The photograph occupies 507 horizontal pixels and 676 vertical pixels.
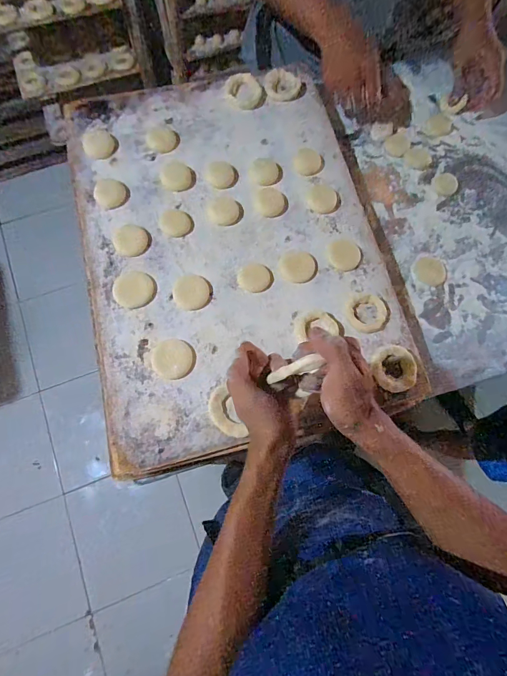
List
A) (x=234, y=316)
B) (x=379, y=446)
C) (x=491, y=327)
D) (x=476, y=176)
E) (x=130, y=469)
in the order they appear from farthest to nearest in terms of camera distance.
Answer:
1. (x=476, y=176)
2. (x=491, y=327)
3. (x=234, y=316)
4. (x=130, y=469)
5. (x=379, y=446)

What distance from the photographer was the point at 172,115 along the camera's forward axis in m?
0.606

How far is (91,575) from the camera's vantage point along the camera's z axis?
4.165 ft

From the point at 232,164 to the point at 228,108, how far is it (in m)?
0.114

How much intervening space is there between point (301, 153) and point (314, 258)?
0.192m

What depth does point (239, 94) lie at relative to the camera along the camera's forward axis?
0.620m

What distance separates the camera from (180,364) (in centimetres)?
47.5

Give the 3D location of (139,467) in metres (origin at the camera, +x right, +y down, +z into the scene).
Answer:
(-0.140, 0.158, 0.442)

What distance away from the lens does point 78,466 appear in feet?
4.421

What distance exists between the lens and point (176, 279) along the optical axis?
0.514 m

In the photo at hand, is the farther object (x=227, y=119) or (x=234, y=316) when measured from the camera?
(x=227, y=119)

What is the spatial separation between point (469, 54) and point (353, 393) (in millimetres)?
751

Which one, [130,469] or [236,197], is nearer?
[130,469]

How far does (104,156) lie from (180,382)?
15.18 inches

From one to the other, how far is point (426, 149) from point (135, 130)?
531 millimetres

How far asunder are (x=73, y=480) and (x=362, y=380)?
4.455 ft

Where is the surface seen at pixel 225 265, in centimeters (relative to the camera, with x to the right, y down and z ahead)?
(-4.1, -10.6, 52.5)

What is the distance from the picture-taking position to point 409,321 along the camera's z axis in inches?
22.21

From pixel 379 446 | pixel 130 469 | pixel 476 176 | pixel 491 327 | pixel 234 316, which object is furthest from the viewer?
pixel 476 176

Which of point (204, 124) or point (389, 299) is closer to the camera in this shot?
point (389, 299)

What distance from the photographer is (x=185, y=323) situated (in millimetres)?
498

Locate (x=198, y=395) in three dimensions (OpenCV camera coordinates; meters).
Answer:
(-0.071, 0.076, 0.470)

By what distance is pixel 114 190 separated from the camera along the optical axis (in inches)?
21.77
